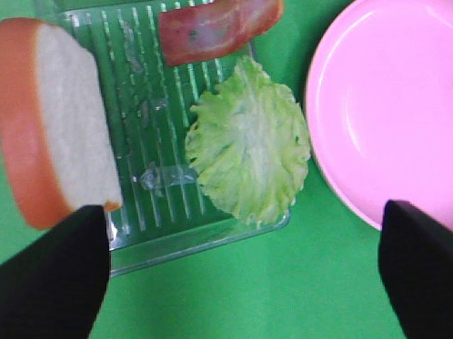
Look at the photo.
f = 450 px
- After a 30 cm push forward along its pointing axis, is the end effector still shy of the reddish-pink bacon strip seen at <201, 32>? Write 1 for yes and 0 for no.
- 0
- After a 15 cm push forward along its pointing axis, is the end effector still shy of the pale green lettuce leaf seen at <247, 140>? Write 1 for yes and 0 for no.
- 1
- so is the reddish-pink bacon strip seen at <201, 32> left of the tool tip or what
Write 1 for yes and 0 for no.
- 1
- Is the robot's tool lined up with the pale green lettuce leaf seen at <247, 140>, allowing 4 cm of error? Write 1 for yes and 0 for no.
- 0
